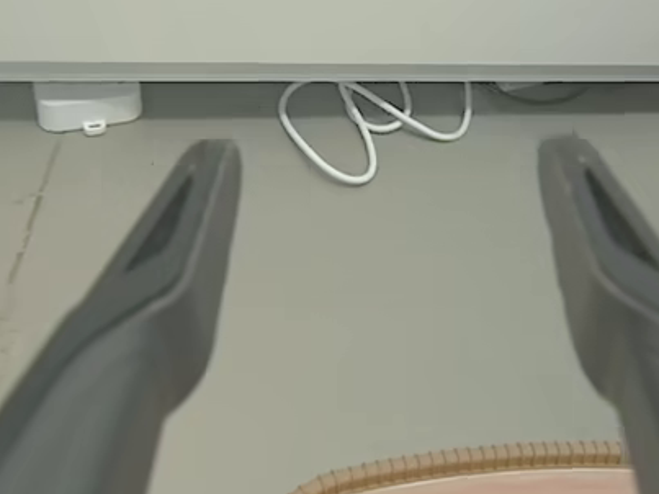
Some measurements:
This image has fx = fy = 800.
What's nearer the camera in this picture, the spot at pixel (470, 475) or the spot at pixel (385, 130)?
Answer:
The spot at pixel (470, 475).
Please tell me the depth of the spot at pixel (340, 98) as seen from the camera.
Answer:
About 81.6 centimeters.
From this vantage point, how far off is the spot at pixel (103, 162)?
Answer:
About 73.8 centimeters.
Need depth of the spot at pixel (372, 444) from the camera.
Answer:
About 57.7 centimeters.
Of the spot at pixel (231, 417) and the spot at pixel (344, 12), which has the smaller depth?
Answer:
The spot at pixel (231, 417).
